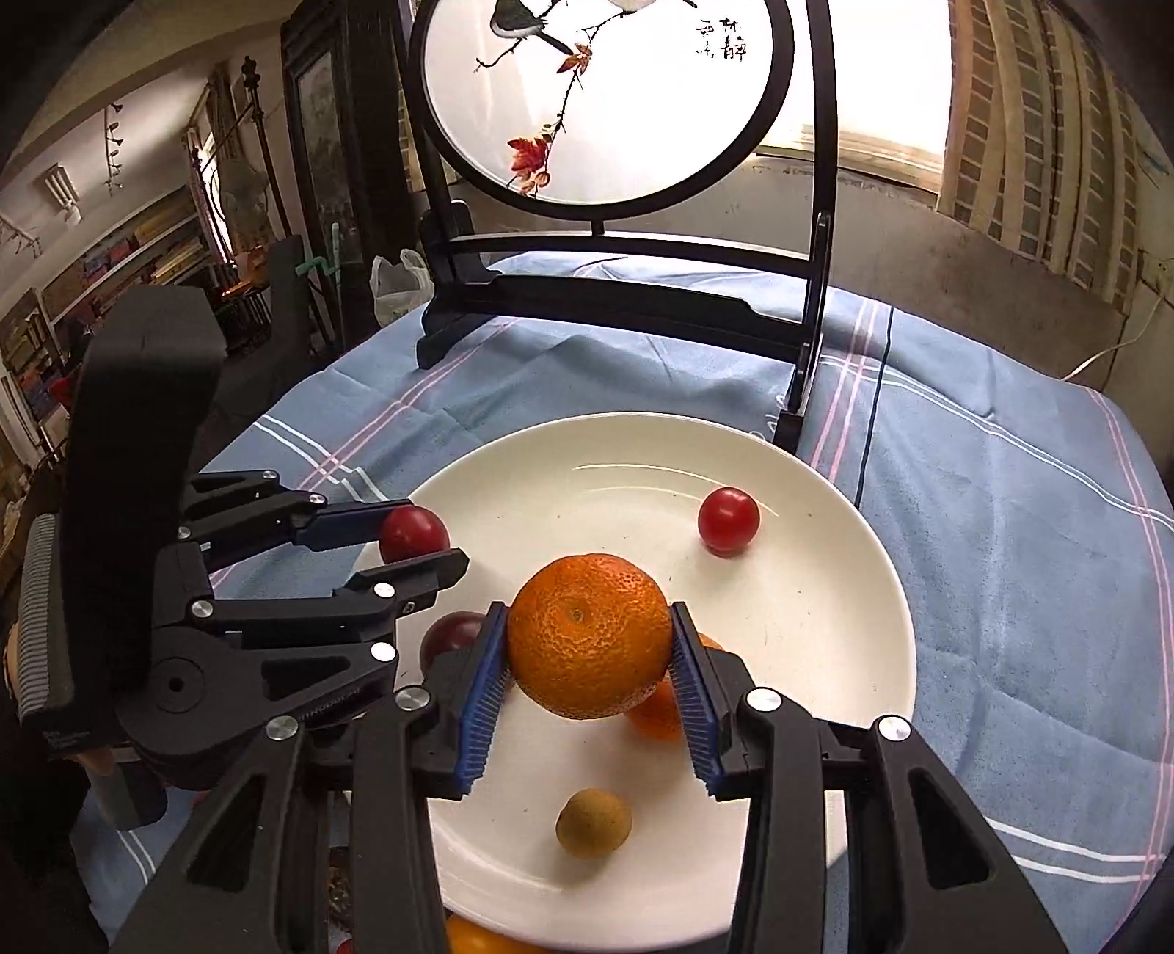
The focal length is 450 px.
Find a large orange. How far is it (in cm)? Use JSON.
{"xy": [591, 635], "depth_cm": 10.1}
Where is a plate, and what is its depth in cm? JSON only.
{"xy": [829, 630], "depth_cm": 17.4}
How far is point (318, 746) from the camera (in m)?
0.064
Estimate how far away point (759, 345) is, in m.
0.300
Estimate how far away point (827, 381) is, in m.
0.322
